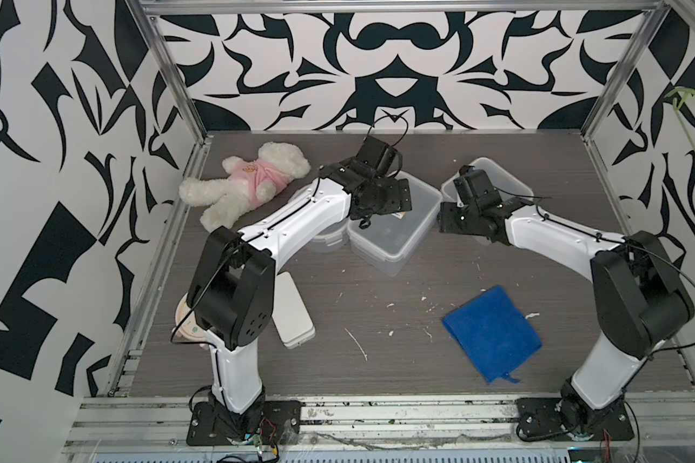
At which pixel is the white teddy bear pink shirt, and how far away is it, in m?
(242, 184), 1.000 m
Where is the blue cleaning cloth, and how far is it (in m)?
(495, 333), 0.851 m
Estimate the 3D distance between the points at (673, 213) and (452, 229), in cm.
51.9
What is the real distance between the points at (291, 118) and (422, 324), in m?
0.698
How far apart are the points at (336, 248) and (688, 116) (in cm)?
82.7
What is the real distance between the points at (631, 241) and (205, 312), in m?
0.534
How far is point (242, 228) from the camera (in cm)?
52.0
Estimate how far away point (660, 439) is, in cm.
73.7
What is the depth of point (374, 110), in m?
1.210
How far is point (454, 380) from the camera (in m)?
0.801
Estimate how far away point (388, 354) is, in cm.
83.7
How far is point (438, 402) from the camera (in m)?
0.782
